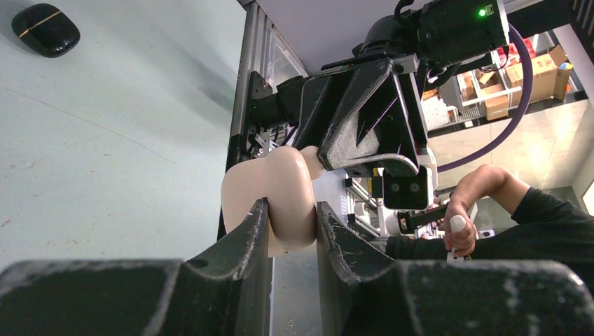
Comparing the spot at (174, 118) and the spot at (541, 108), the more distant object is the spot at (541, 108).
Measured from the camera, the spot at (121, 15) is 397 millimetres away.
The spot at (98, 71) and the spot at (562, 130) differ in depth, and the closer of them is the spot at (98, 71).
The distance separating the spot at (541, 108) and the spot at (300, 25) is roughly 4056 millimetres.
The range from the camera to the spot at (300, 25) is 783 millimetres.
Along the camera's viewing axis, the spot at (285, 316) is 553 millimetres out.
